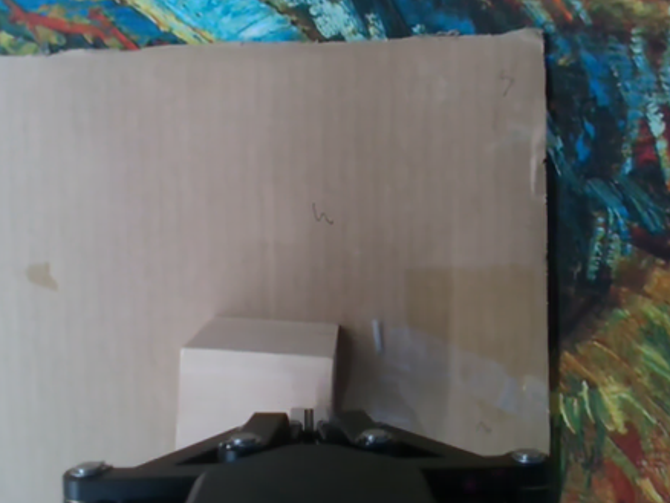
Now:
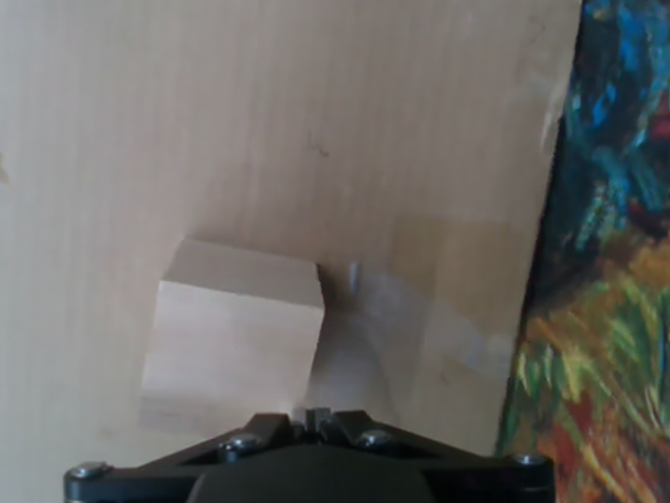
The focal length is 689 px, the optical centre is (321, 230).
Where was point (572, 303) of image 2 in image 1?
[596, 333]
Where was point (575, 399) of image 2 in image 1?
[621, 431]
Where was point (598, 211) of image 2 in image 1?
[603, 240]
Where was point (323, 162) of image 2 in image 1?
[331, 231]
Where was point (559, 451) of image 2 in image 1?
[615, 488]
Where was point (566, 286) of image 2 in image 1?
[587, 317]
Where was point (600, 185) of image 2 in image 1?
[600, 215]
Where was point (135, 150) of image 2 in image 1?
[162, 244]
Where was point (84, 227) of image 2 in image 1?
[125, 320]
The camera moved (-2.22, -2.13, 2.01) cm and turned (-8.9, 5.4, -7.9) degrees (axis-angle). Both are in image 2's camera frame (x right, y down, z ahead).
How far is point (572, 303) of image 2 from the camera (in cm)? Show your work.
Match in image 1: (596, 333)
Lens distortion: small
Corrected for the turn = (596, 333) rotated by (8.9, -5.4, 7.9) degrees = (511, 255)
Disparity in x = 511 - 572 = -61 px
Pixels from centre = 511 - 321 = 190 px
Depth = (focal length * move right - pixels from centre * move ahead) / disparity = (689 * (-2.22) - 190 * 2.01) / (-61) = (-1529.58 - 381.9) / (-61) = -1911.48 / (-61) = 31.3 cm
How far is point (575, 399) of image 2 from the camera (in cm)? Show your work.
Match in image 1: (621, 431)
Lens distortion: small
Corrected for the turn = (621, 431) rotated by (8.9, -5.4, 7.9) degrees = (517, 347)
Disparity in x = 517 - 575 = -58 px
Pixels from centre = 517 - 321 = 196 px
Depth = (focal length * move right - pixels from centre * move ahead) / disparity = (689 * (-2.22) - 196 * 2.01) / (-58) = (-1529.58 - 393.96) / (-58) = -1923.54 / (-58) = 33.2 cm
